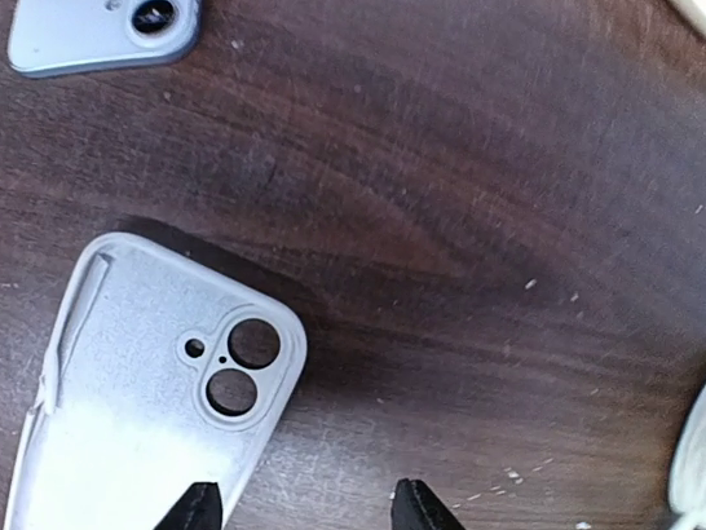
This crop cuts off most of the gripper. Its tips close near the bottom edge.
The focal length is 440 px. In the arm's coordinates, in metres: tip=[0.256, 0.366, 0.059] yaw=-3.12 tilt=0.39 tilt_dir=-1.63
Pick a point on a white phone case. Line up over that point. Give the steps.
White phone case: pixel (73, 27)
Spot straight below the gripper: (300, 432)
Error right in the image ≈ -0.075 m
Error up in the image ≈ 0.138 m
Image right, in the arm's axes = (cos(yaw), sin(yaw)) = (cos(-3.12), sin(-3.12)) = (-1.000, -0.022)
Image up, in the arm's axes = (-sin(yaw), cos(yaw)) = (0.022, -1.000)
Move = error right · image right + error up · image up = -0.075 · (-1.000, -0.022) + 0.138 · (0.022, -1.000) = (0.078, -0.136) m
Target = tip + move = (0.256, 0.366) + (0.078, -0.136) = (0.334, 0.230) m
Distance to move = √(0.078² + (-0.136)²) = 0.157 m
Lined up before the move (within 0.02 m)? 0.157 ≥ 0.02, so no
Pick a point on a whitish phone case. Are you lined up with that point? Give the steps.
Whitish phone case: pixel (124, 429)
Spot straight below the gripper: (300, 432)
Error right in the image ≈ -0.060 m
Error up in the image ≈ 0.000 m
Image right, in the arm's axes = (cos(yaw), sin(yaw)) = (cos(-3.12), sin(-3.12)) = (-1.000, -0.022)
Image up, in the arm's axes = (-sin(yaw), cos(yaw)) = (0.022, -1.000)
Move = error right · image right + error up · image up = -0.060 · (-1.000, -0.022) + 0.000 · (0.022, -1.000) = (0.060, 0.001) m
Target = tip + move = (0.256, 0.366) + (0.060, 0.001) = (0.316, 0.367) m
Distance to move = √(0.060² + 0.001²) = 0.060 m
Lined up (within 0.02 m)? 0.060 ≥ 0.02, so no
